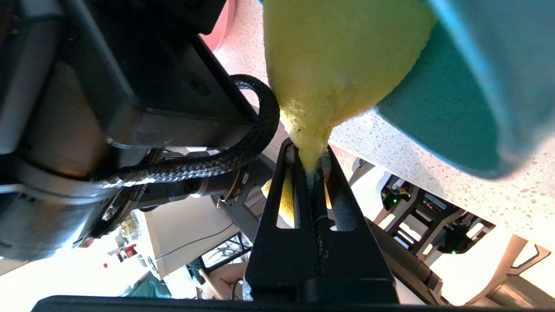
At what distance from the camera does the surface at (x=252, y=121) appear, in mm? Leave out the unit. 109
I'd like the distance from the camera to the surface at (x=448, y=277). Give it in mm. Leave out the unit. 992
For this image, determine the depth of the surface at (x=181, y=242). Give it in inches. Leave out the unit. 63.2
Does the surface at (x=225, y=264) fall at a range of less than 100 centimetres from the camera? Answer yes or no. no
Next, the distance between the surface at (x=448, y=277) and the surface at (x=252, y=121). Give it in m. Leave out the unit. 1.169
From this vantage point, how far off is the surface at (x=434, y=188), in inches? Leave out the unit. 11.3
